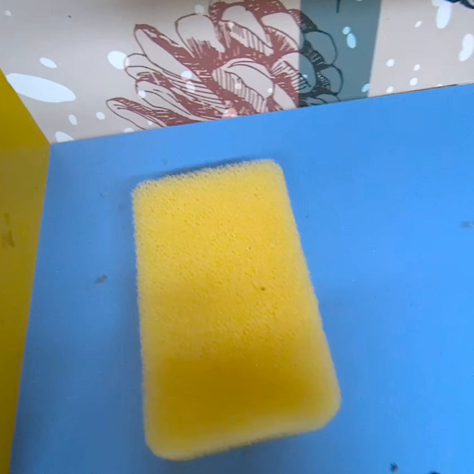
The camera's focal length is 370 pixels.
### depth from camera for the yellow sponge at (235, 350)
Around 14.2 cm.

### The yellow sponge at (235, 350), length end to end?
Around 11.3 cm.

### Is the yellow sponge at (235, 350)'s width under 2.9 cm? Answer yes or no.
No.

